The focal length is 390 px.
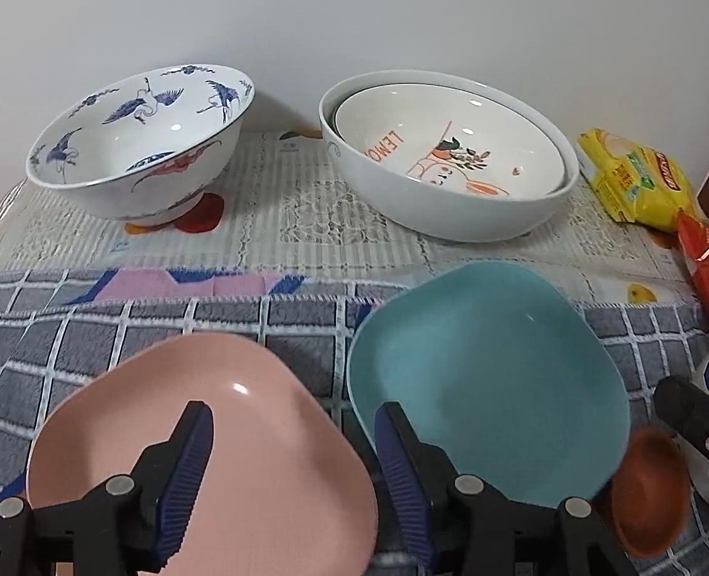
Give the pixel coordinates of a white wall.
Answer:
(300,1)

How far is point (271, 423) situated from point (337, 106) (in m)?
0.235

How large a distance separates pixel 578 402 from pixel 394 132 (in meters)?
0.260

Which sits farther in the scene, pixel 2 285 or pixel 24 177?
pixel 24 177

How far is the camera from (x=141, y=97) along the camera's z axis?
28.6 cm

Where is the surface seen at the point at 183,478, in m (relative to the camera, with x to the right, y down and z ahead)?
(-0.037, 0.042, 0.072)

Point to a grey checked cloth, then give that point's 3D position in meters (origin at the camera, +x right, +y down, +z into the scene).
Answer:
[4, 367], at (-0.215, 0.047, 0.165)

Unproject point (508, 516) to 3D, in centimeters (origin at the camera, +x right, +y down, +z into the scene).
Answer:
(3.3, 4.5, 6.5)

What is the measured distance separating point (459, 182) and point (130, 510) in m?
0.302

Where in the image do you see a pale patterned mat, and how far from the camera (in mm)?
(300, 215), 280 mm

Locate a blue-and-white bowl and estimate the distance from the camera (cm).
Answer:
[137,146], 29.7 cm

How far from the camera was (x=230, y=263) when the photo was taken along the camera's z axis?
24.8 centimetres

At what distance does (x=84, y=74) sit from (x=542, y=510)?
1.474ft

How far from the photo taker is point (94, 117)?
26.4 centimetres

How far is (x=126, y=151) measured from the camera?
0.292 m

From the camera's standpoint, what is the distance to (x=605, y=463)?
0.154 metres

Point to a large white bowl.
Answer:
[437, 217]

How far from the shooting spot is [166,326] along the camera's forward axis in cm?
19.8

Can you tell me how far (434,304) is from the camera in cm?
21.4

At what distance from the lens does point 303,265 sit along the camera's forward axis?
9.92 inches

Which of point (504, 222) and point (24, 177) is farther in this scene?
point (24, 177)

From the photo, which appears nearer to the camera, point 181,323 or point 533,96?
point 181,323

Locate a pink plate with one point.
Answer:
(205, 501)
